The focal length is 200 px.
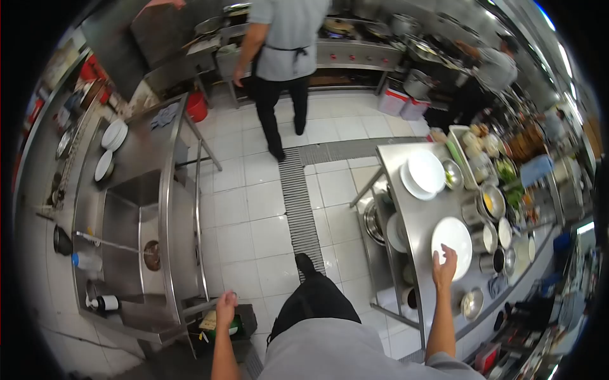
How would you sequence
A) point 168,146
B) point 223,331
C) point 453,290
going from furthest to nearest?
point 168,146 > point 453,290 > point 223,331

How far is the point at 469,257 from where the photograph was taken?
1.900 ft

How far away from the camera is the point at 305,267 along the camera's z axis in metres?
1.38

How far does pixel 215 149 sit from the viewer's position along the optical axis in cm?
164.8

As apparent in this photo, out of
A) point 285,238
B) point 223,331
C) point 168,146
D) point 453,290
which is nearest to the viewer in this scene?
point 223,331

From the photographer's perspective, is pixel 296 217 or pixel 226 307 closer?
pixel 226 307

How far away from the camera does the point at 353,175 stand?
1607 millimetres

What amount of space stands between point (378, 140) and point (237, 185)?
1.37 metres

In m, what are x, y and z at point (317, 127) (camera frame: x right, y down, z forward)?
(0.062, -0.694, 1.691)

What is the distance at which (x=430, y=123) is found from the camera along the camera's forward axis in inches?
75.99

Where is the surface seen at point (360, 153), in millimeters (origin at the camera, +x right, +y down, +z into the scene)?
(449, -443, 1669)

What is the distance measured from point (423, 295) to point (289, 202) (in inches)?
45.64

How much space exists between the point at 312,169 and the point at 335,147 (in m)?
0.31

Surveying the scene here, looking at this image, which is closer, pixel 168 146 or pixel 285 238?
pixel 168 146

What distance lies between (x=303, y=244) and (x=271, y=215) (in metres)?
0.32

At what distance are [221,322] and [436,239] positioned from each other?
777 mm

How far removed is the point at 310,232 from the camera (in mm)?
1463

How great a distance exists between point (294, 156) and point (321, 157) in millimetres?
228

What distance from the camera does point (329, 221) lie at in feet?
4.86

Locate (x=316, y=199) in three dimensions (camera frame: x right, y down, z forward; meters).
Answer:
(0.046, -0.026, 1.538)

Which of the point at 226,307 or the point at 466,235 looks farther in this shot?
the point at 466,235

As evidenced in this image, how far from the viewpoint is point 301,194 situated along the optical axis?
1.55m

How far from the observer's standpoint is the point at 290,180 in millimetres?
1566
